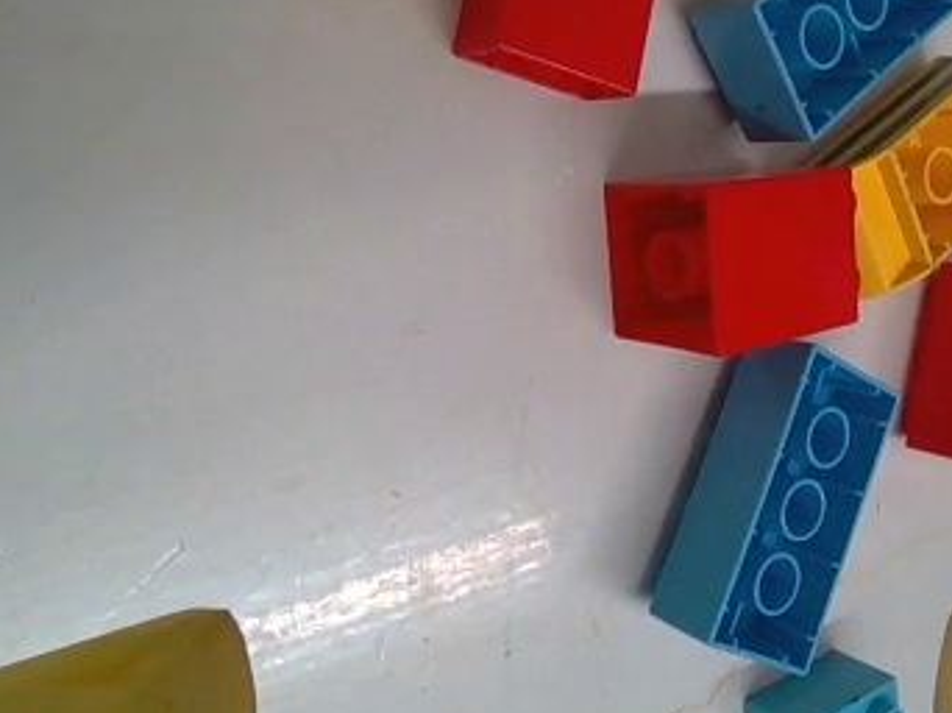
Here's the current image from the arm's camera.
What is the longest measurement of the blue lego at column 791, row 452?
Approximately 2.5 inches.
